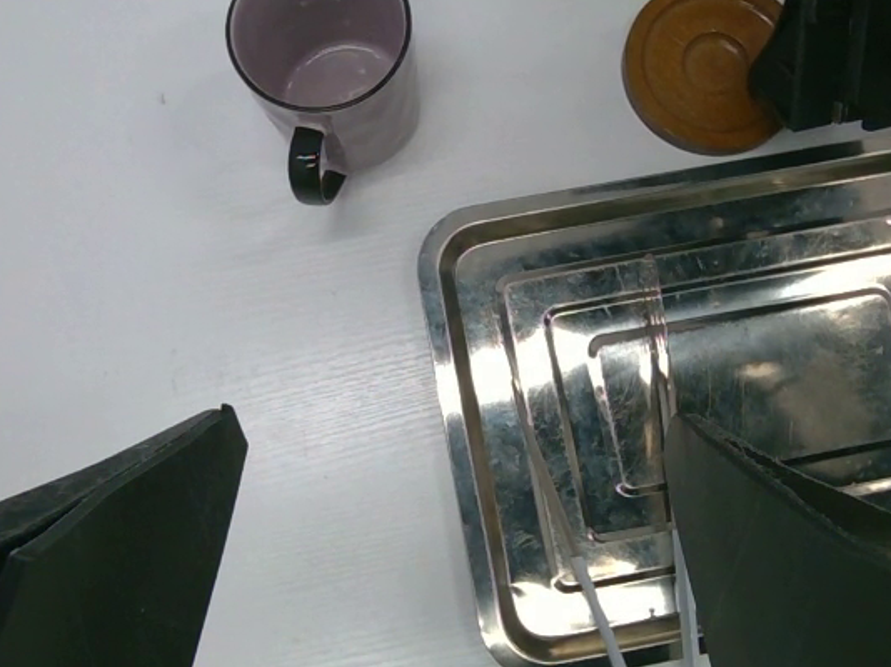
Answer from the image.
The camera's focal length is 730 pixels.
Q1. Annotating this image, I draw a line starting at the mauve mug at [319, 10] and ending at the gripper. Does it head left or right?
A1. Right

Q2. Reading the camera's view from left to right, is the gripper reached after the mauve mug at [319, 10]?
A2. Yes

